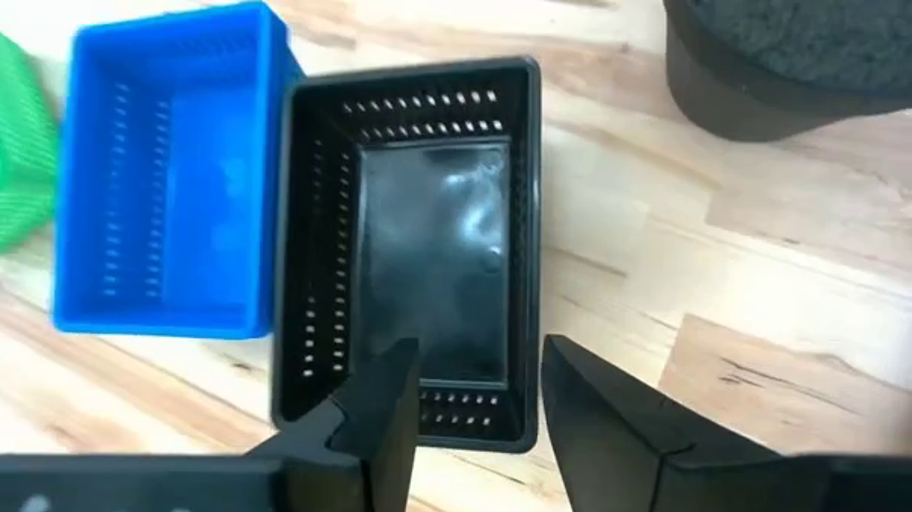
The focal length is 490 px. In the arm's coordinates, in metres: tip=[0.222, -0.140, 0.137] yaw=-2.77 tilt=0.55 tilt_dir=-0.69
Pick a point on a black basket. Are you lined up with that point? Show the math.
Black basket: pixel (409, 195)
Where the gripper would land: (537, 342)
Gap right in the picture ≈ -0.067 m
Gap up in the picture ≈ 0.080 m
Picture right, in the arm's axes = (cos(yaw), sin(yaw)) = (cos(-2.77), sin(-2.77)) = (-0.932, -0.363)
Picture up, in the arm's axes = (-sin(yaw), cos(yaw)) = (0.363, -0.932)
Move = gap right · picture right + gap up · picture up = -0.067 · (-0.932, -0.363) + 0.080 · (0.363, -0.932) = (0.091, -0.050) m
Goal = tip + move = (0.222, -0.140) + (0.091, -0.050) = (0.313, -0.190) m
Length of the move = √(0.091² + (-0.050)²) = 0.104 m
Lined up (within 0.02 m)? 0.104 ≥ 0.02, so no
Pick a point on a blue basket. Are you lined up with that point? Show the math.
Blue basket: pixel (181, 76)
Where the gripper would land: (537, 342)
Gap right in the picture ≈ -0.194 m
Gap up in the picture ≈ 0.152 m
Picture right, in the arm's axes = (cos(yaw), sin(yaw)) = (cos(-2.77), sin(-2.77)) = (-0.932, -0.363)
Picture up, in the arm's axes = (-sin(yaw), cos(yaw)) = (0.363, -0.932)
Move = gap right · picture right + gap up · picture up = -0.194 · (-0.932, -0.363) + 0.152 · (0.363, -0.932) = (0.236, -0.071) m
Goal = tip + move = (0.222, -0.140) + (0.236, -0.071) = (0.458, -0.211) m
Length of the move = √(0.236² + (-0.071)²) = 0.246 m
Lined up (within 0.02 m)? 0.246 ≥ 0.02, so no
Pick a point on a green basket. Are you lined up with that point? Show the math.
Green basket: pixel (0, 129)
Where the gripper would land: (537, 342)
Gap right in the picture ≈ -0.312 m
Gap up in the picture ≈ 0.127 m
Picture right, in the arm's axes = (cos(yaw), sin(yaw)) = (cos(-2.77), sin(-2.77)) = (-0.932, -0.363)
Picture up, in the arm's axes = (-sin(yaw), cos(yaw)) = (0.363, -0.932)
Move = gap right · picture right + gap up · picture up = -0.312 · (-0.932, -0.363) + 0.127 · (0.363, -0.932) = (0.337, -0.005) m
Goal = tip + move = (0.222, -0.140) + (0.337, -0.005) = (0.559, -0.145) m
Length of the move = √(0.337² + (-0.005)²) = 0.337 m
Lined up (within 0.02 m)? 0.337 ≥ 0.02, so no
